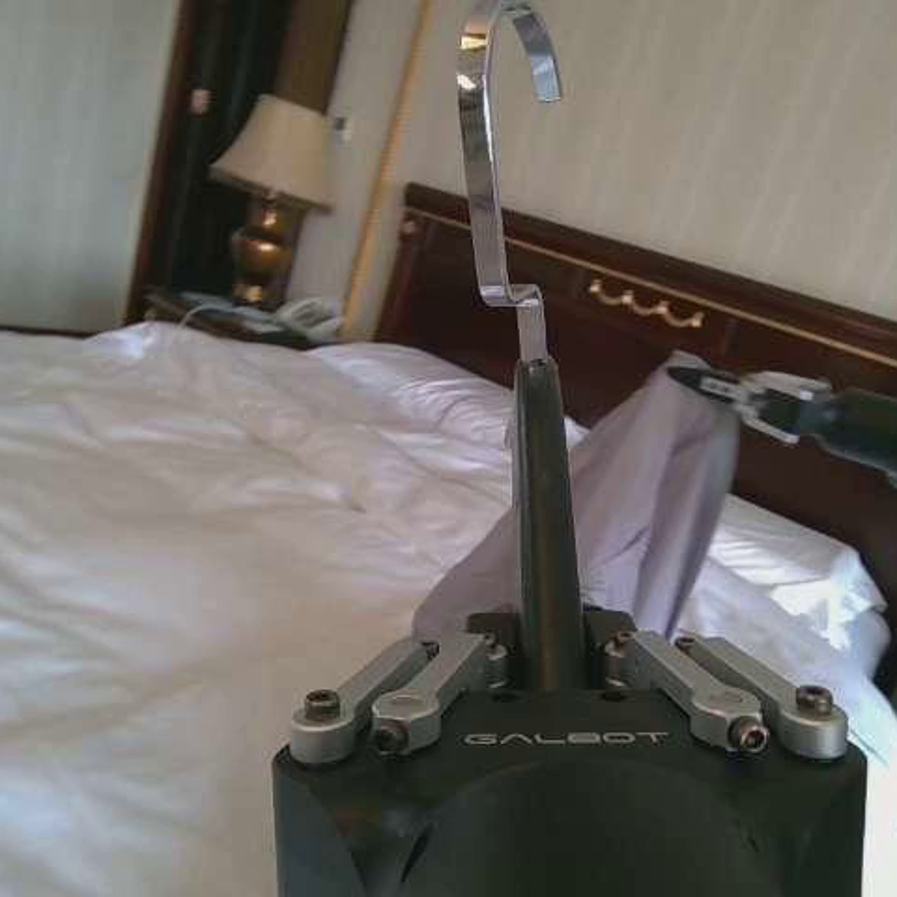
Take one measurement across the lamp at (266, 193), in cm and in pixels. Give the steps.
Actual size ~ 58.5 cm
Opposite edges: (233, 257), (309, 111)
Size in the image = sqrt((309 - 233)**2 + (257 - 111)**2) = 165 px
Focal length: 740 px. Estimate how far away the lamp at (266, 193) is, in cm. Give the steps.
Depth = focal length * actual size / size in the image = 740 * 58.5 / 165 = 262.4 cm
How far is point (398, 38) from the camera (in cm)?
261.4
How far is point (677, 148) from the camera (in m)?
2.04
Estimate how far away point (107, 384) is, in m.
1.47
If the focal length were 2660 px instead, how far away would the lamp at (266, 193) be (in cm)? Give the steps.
Depth = focal length * actual size / size in the image = 2660 * 58.5 / 165 = 943.1 cm
